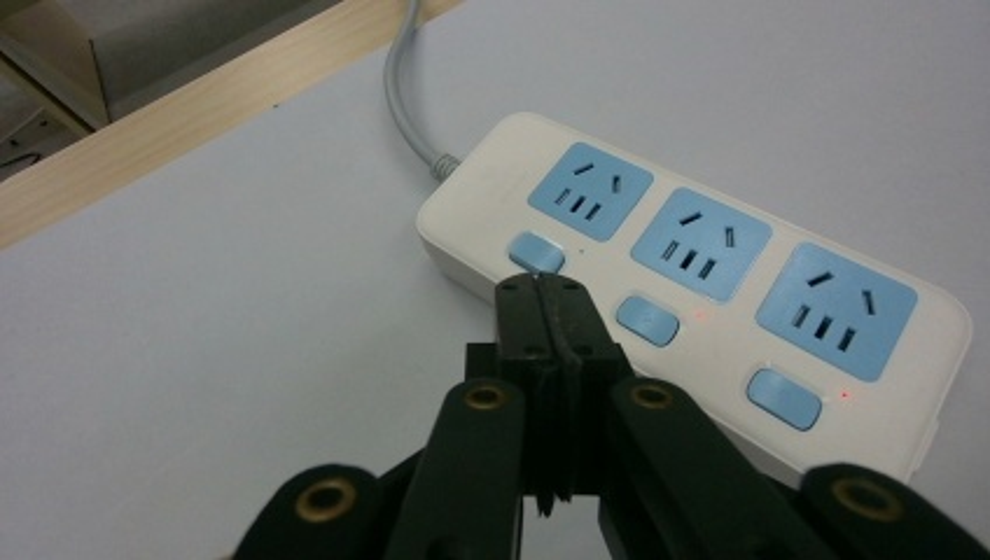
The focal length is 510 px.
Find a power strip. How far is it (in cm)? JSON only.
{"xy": [806, 339], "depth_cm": 14.4}
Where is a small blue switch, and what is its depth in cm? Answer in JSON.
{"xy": [774, 393], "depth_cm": 13.9}
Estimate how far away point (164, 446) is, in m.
0.20
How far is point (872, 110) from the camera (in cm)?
21.4
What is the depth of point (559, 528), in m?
0.16
